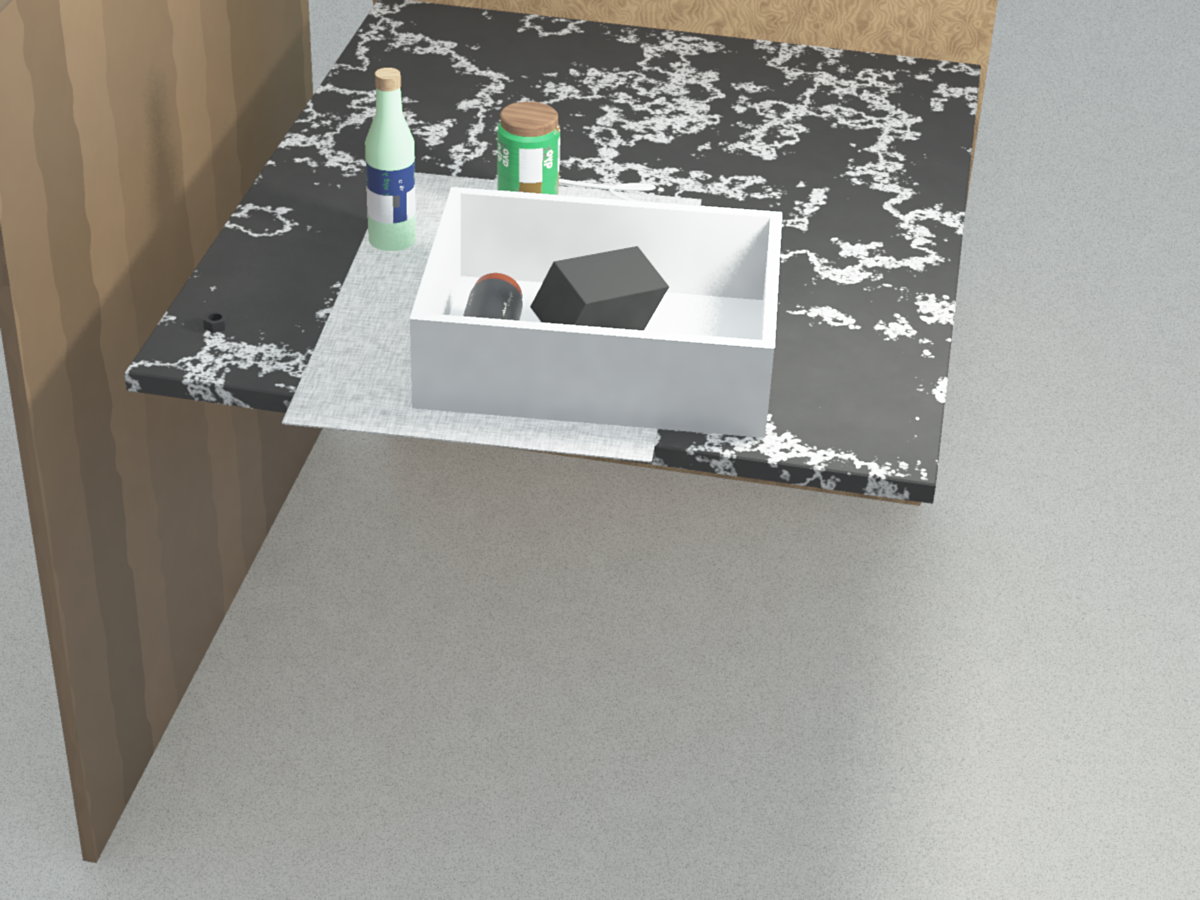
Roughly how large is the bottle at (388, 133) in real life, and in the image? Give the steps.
Actual size ≈ 23.6 cm
Edges: (387, 68), (392, 250)
Size in the image = √((392 − 387)² + (250 − 68)²) = 182 px
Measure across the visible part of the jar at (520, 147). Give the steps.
Actual size ≈ 7.7 cm
Edges: (498, 147), (559, 148)
Size in the image = √((559 − 498)² + (148 − 147)²) = 61 px
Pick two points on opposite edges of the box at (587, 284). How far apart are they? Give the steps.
Actual size ≈ 14.7 cm
Edges: (543, 281), (666, 290)
Size in the image = √((666 − 543)² + (290 − 281)²) = 123 px
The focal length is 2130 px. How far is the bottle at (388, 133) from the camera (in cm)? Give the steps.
Distance = focal length × actual size / size in the image = 2130 × 23.6 / 182 = 276.2 cm
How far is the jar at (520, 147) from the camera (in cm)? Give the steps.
Distance = focal length × actual size / size in the image = 2130 × 7.7 / 61 = 268.9 cm
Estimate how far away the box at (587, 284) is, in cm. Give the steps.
Distance = focal length × actual size / size in the image = 2130 × 14.7 / 123 = 254.6 cm
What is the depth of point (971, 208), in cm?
453.5
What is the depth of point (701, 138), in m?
2.969
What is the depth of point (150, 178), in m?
2.788
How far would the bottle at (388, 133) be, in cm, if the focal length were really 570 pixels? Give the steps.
Distance = focal length × actual size / size in the image = 570 × 23.6 / 182 = 73.9 cm
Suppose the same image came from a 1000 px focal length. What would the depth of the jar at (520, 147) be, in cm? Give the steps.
Distance = focal length × actual size / size in the image = 1000 × 7.7 / 61 = 126.2 cm
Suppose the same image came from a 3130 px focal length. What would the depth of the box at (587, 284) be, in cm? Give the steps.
Distance = focal length × actual size / size in the image = 3130 × 14.7 / 123 = 374.1 cm
